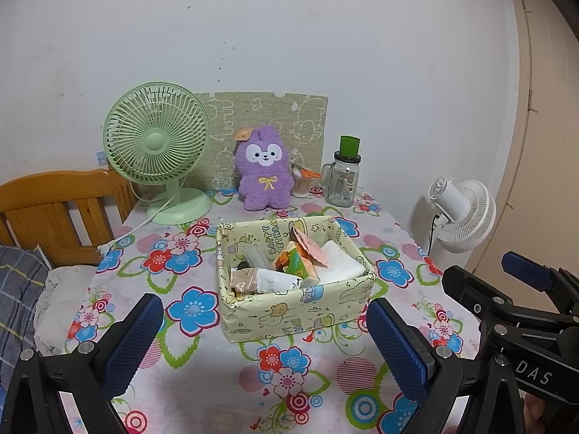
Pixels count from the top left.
If a box is put right beside the green desk fan on its left-hand side in the picture, is it horizontally closer to the purple plush toy than the green desk fan is?
no

Suppose the purple plush toy and the green desk fan switched positions. On which side of the green desk fan would the purple plush toy then be, right or left?
left

